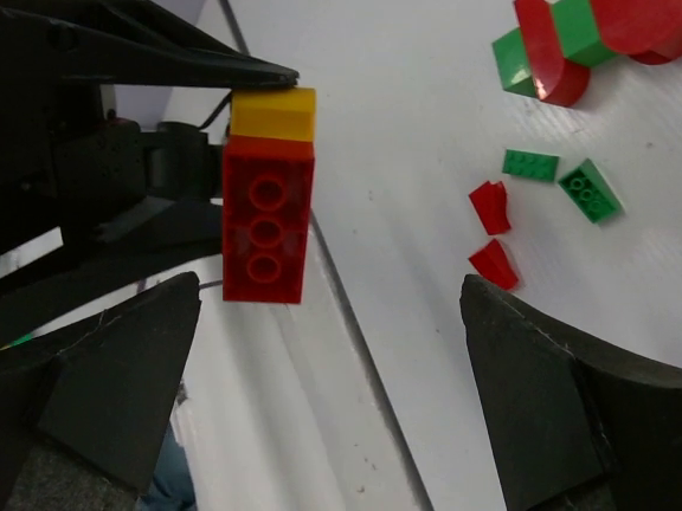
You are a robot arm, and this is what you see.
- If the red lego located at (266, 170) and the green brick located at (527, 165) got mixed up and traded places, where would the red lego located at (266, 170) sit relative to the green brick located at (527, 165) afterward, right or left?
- right
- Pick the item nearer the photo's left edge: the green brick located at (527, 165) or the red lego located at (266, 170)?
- the red lego
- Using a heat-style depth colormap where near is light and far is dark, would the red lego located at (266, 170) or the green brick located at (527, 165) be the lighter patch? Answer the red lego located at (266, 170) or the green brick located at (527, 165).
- the red lego
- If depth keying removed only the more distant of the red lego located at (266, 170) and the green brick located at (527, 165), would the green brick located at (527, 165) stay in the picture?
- no
